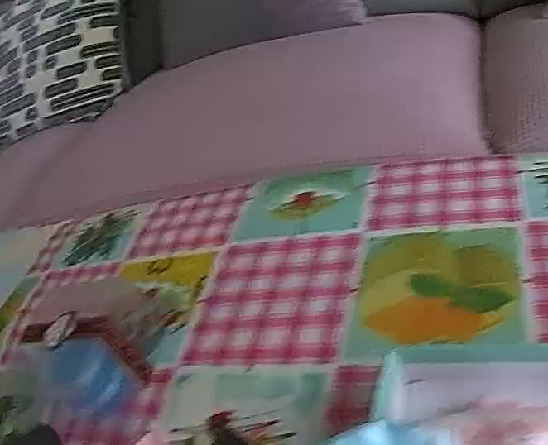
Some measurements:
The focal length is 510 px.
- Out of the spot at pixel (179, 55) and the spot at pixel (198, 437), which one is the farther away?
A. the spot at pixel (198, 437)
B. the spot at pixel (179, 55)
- B. the spot at pixel (179, 55)
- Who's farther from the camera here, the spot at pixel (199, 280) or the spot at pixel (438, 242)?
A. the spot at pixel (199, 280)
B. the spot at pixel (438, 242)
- A. the spot at pixel (199, 280)
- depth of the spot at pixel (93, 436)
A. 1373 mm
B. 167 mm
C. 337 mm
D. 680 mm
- C. 337 mm
